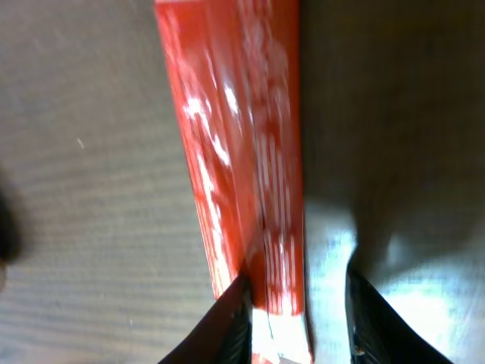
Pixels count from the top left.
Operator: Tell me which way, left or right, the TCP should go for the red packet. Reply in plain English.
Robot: The red packet? left.
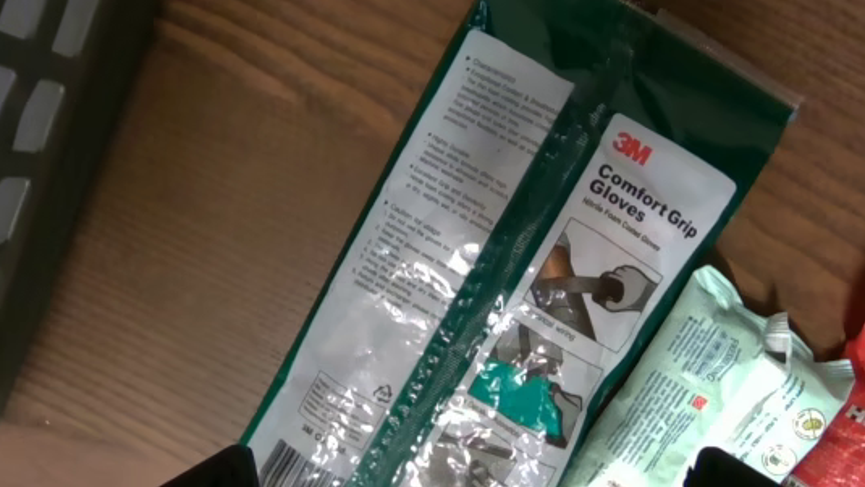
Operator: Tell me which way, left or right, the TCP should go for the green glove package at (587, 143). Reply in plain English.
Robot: The green glove package at (587, 143)? right.
